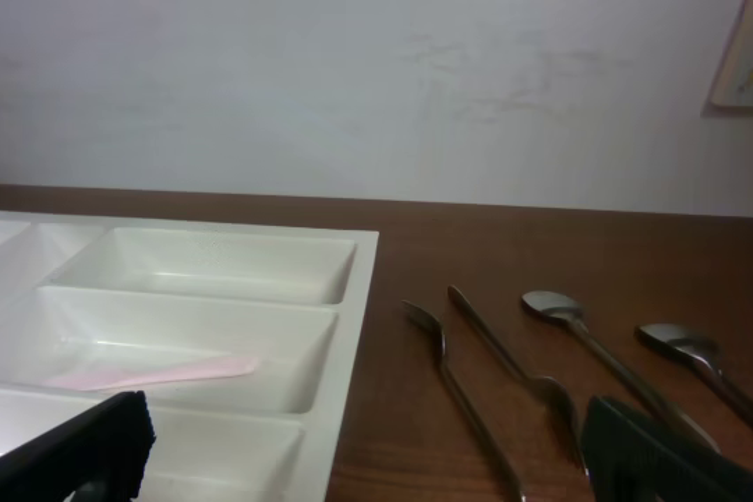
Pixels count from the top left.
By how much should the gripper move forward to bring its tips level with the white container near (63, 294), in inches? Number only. 9.3
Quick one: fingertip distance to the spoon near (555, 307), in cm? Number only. 35.3
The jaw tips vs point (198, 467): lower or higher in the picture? higher
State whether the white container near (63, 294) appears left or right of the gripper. left
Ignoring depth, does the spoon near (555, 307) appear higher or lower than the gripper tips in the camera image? higher
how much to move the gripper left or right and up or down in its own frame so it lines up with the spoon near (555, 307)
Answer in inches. right: 6.7, down: 5.6
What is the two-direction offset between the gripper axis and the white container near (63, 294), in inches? left: 9.4, down: 4.3
